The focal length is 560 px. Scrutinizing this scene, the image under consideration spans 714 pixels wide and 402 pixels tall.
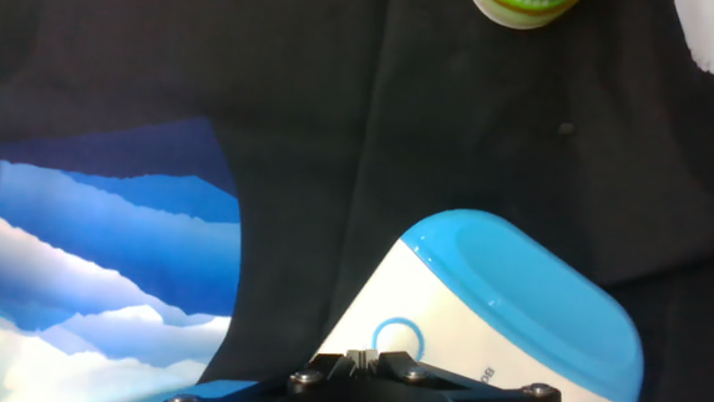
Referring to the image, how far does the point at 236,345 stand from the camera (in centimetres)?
30.7

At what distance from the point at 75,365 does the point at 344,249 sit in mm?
154

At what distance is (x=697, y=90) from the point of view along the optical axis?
0.316 m

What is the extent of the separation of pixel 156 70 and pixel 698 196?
1.019 ft

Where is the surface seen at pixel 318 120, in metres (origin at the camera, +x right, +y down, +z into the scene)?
(-0.022, -0.045, 0.316)

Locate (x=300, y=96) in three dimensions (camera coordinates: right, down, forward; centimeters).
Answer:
(-3.1, -5.9, 31.6)

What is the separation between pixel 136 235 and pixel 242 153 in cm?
7.2

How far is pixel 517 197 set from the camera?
1.041 ft

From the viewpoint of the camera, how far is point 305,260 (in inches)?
12.26

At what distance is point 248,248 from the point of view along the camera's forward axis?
1.020ft

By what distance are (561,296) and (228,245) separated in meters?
0.180

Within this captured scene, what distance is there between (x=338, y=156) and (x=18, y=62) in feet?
0.588

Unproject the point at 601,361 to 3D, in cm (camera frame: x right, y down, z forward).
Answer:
(12.6, 8.3, 28.8)

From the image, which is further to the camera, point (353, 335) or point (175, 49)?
point (175, 49)

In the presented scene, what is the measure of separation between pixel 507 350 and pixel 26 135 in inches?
10.90

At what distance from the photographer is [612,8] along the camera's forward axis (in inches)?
12.60

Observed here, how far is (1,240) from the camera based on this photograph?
0.306m

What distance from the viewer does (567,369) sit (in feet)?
0.922

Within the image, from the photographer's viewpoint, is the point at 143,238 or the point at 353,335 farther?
the point at 143,238

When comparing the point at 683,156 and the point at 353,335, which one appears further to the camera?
the point at 683,156

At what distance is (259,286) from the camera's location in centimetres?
31.0
